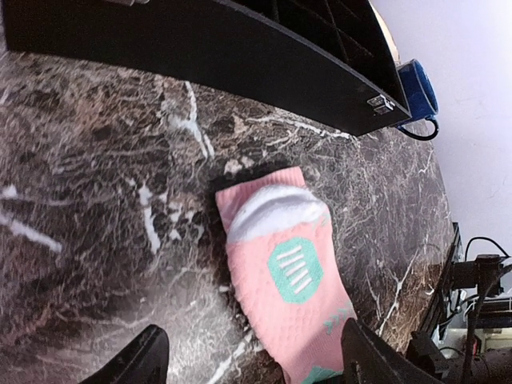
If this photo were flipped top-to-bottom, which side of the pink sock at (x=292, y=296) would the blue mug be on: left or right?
right
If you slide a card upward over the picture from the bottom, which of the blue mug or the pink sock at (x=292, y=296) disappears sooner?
the pink sock
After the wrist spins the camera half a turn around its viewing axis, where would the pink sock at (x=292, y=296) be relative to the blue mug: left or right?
right
